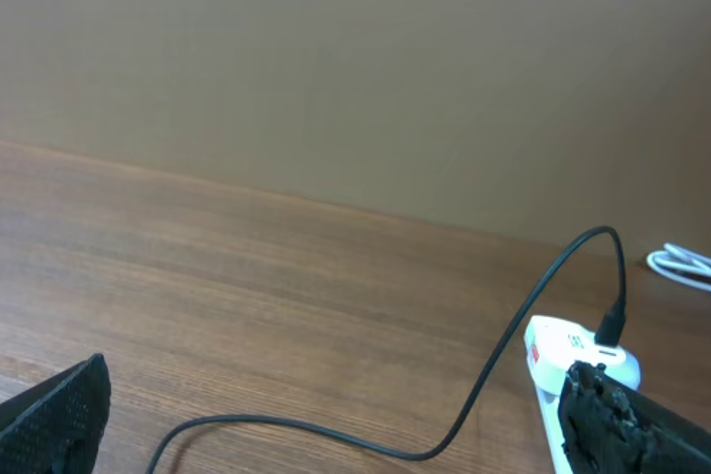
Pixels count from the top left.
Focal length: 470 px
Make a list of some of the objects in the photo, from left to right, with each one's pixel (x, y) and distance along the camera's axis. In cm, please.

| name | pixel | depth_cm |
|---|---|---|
| white power strip | [553, 345] | 33.0 |
| black cable | [609, 332] | 32.7 |

